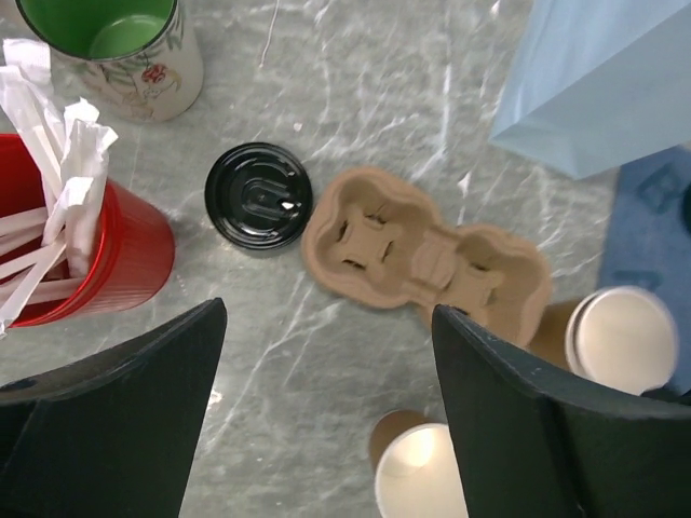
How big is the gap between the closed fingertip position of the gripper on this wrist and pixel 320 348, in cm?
25.9

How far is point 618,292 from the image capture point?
0.339m

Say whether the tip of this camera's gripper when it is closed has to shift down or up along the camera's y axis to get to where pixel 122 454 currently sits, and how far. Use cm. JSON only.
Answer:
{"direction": "down", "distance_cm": 2.0}

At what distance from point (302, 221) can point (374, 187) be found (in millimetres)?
67

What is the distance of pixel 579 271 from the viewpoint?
0.448 meters

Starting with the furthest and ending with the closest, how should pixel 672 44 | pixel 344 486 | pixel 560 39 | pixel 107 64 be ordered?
pixel 344 486 → pixel 560 39 → pixel 107 64 → pixel 672 44

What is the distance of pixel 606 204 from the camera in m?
0.458

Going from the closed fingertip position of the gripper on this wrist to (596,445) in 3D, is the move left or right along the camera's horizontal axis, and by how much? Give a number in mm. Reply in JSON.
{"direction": "right", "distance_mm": 38}

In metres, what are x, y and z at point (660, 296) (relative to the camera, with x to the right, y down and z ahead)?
(0.344, 0.038, 0.455)

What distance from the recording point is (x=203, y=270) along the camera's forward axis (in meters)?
0.387

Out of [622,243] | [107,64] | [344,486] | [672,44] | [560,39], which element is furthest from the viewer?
[622,243]

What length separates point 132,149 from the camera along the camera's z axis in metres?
0.383

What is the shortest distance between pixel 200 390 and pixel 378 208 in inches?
10.59

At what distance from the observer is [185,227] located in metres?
0.386

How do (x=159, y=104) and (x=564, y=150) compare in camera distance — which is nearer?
(x=159, y=104)

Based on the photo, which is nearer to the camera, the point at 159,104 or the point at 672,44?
the point at 672,44

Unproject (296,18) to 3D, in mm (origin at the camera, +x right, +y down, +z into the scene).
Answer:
(-47, -241, 415)

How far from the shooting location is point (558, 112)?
1.166ft

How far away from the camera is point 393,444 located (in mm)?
314

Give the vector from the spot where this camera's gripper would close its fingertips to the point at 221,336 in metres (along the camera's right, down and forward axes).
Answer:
(-0.037, 0.009, -0.001)

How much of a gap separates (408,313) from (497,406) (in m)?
0.331

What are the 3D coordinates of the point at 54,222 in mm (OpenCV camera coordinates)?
(-158, -21, 228)

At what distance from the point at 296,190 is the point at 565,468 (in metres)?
0.322

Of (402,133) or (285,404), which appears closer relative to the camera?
(285,404)

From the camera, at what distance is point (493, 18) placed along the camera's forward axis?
0.450m

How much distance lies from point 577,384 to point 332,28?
1.413ft

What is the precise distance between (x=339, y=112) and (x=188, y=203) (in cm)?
17.0
